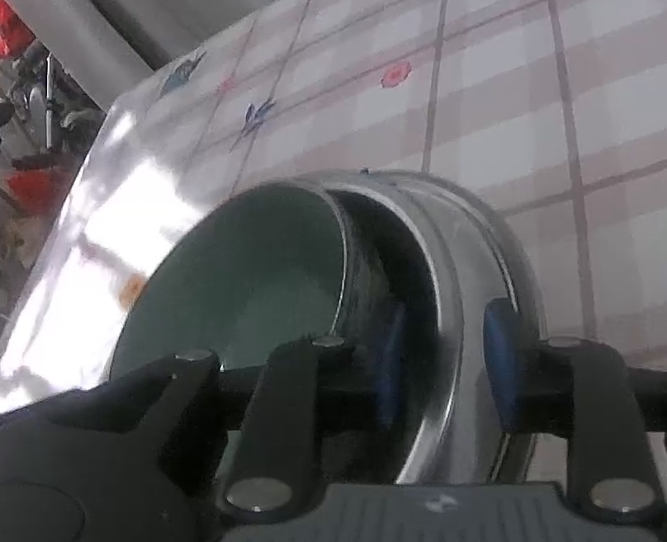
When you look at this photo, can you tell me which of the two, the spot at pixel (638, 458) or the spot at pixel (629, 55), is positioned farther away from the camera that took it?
spot at pixel (629, 55)
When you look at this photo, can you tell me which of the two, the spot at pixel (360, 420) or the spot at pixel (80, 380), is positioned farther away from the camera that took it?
spot at pixel (80, 380)
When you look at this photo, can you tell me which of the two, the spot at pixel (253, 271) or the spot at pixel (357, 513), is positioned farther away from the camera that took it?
spot at pixel (253, 271)
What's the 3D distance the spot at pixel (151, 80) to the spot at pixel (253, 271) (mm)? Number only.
558
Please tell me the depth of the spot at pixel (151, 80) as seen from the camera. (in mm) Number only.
687
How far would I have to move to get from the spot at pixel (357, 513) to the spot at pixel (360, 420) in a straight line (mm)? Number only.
36
